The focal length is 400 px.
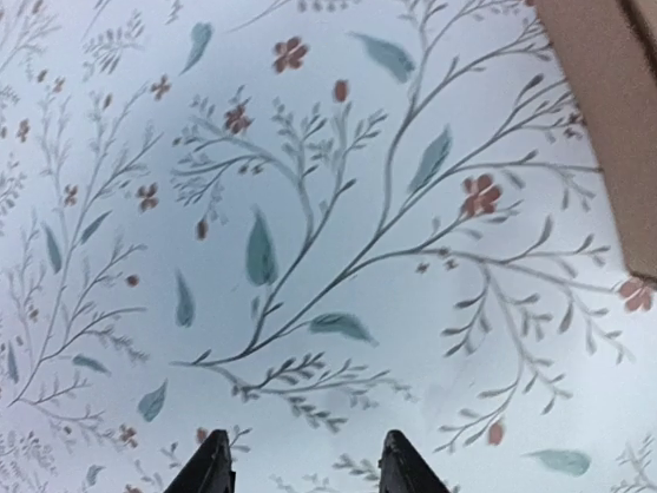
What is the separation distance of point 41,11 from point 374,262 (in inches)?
11.64

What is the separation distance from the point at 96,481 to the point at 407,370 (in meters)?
0.217

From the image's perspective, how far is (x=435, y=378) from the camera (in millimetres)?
143

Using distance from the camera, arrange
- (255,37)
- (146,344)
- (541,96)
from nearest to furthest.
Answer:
1. (541,96)
2. (255,37)
3. (146,344)

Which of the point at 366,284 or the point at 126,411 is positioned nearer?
the point at 366,284

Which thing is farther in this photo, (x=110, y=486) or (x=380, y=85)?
(x=110, y=486)

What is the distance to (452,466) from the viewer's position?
0.142m

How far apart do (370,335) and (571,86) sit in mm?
122

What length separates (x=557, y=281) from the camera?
0.130m

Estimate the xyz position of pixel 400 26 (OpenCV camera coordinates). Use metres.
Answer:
(0.030, -0.087, 0.142)

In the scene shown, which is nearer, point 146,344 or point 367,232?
point 367,232

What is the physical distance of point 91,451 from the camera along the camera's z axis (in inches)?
7.86

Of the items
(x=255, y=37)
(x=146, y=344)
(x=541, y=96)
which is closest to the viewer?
(x=541, y=96)

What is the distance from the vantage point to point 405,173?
0.145m

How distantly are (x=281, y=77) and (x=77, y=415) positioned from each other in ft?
0.745

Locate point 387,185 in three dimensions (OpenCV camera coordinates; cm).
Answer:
(2.2, -2.2, 14.7)

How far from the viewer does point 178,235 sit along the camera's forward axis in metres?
0.173

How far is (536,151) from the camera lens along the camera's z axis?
13.1 cm

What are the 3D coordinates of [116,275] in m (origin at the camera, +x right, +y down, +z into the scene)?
(-0.108, 0.015, 0.185)

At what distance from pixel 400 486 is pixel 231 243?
0.119m

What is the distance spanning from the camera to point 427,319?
14.4 centimetres

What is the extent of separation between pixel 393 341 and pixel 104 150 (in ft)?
0.561

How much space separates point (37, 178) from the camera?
205 millimetres
